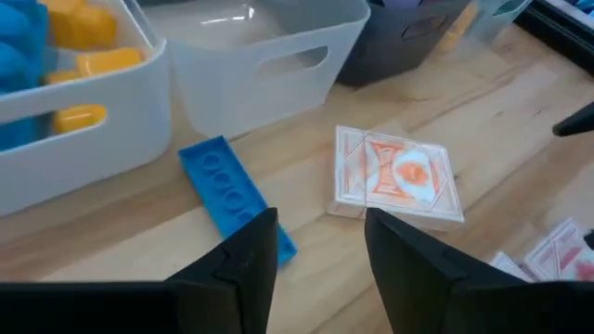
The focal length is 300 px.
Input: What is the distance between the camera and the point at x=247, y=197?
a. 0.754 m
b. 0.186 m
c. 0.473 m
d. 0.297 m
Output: b
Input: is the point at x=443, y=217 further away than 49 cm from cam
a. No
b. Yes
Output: a
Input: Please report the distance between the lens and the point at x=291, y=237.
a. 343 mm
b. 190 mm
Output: b
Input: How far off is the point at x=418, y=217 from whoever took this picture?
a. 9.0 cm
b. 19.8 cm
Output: b
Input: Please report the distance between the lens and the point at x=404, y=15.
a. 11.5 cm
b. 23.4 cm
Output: b
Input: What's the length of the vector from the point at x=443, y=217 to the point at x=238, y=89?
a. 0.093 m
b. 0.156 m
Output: b
